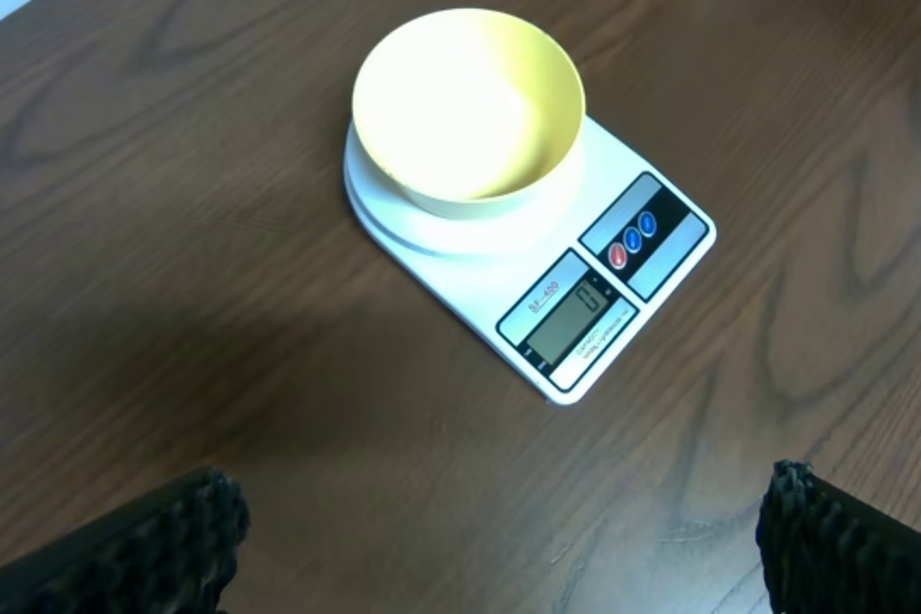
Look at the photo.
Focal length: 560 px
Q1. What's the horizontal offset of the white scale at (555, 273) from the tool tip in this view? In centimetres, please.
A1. Right 2.7 centimetres

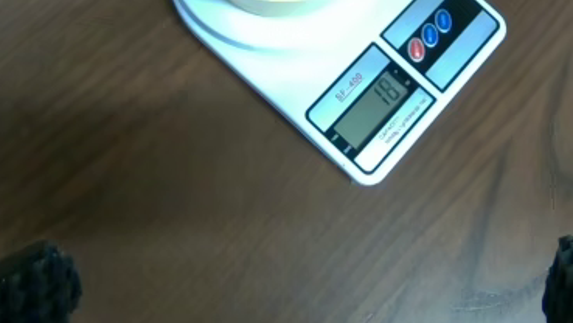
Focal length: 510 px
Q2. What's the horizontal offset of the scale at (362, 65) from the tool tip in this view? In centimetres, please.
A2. Right 3.0 centimetres

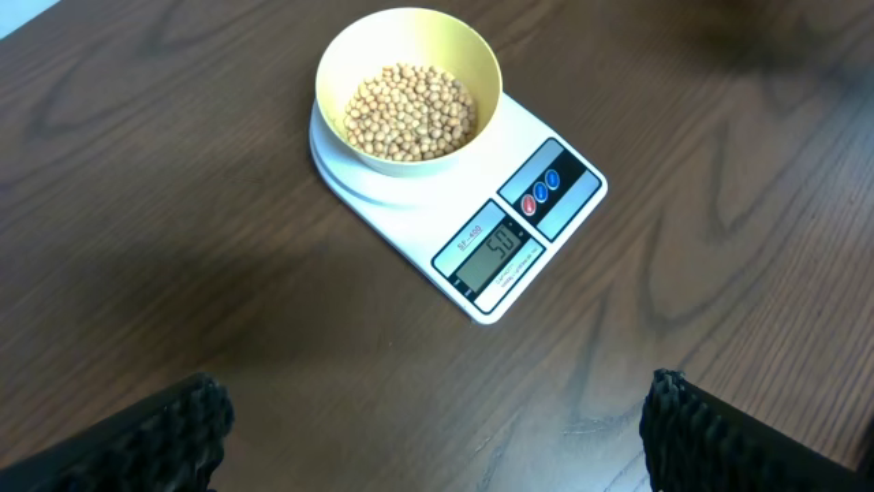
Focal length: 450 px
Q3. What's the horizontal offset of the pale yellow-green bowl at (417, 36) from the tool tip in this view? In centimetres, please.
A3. Left 1.6 centimetres

